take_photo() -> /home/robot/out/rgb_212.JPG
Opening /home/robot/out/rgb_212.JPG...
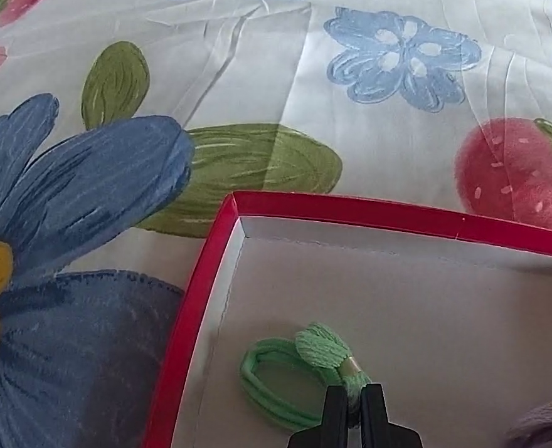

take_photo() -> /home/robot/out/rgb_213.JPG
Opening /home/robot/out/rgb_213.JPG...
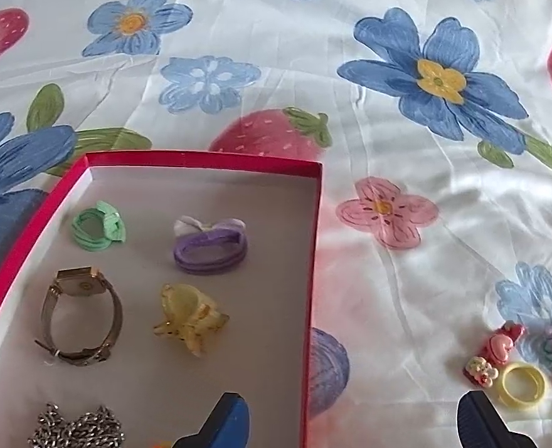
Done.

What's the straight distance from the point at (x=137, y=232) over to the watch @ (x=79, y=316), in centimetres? 7.8 cm or so.
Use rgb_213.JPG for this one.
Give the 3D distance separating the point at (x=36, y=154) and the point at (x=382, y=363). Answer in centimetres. About 36.2 cm, straight-line.
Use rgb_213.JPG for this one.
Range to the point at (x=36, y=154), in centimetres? Approximately 32.9 cm.
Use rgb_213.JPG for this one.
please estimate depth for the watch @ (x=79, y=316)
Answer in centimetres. About 22.3 cm.
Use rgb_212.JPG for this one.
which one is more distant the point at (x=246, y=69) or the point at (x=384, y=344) That would be the point at (x=246, y=69).
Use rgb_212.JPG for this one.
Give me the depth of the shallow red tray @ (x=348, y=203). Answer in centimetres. I'd estimate 15.6 cm.
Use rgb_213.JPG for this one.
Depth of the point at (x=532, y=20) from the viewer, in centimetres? It's about 47.3 cm away.
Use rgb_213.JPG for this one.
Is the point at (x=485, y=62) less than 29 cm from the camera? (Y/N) N
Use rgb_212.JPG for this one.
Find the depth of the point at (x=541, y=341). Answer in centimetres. Somewhere near 13.0 cm.
